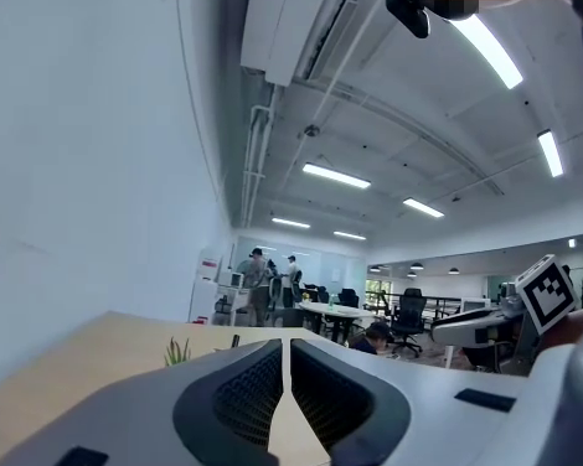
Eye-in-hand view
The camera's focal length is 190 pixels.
1. Tell me the distance from the camera to point column 316, row 329.
(A) 7.9 feet
(B) 14.8 feet
(A)
2. please estimate depth for point column 324, row 263
(A) 16.8 feet
(B) 5.1 feet
(C) 9.3 feet
(A)
3. What's the distance from my viewpoint to point column 164, row 250?
(A) 4.1 feet
(B) 2.5 feet
(A)
4. I'd like the distance from the camera to point column 449, row 247.
(A) 13.7 feet
(B) 29.0 feet
(A)
5. Tell me the distance from the camera to point column 315, row 216.
(A) 9.0 feet
(B) 18.0 feet
(B)
6. Looking at this photo, what's the depth of point column 366, row 207?
(A) 18.7 feet
(B) 39.8 feet
(A)
7. In three-dimensional space, how far apart are point column 315, row 216 and point column 164, row 250?
(A) 70.8 feet
(B) 32.7 feet
(C) 15.1 feet
(C)
8. Point column 437, row 205 is how far from the camera?
(A) 30.6 feet
(B) 7.5 feet
(C) 15.1 feet
(D) 61.9 feet
(C)
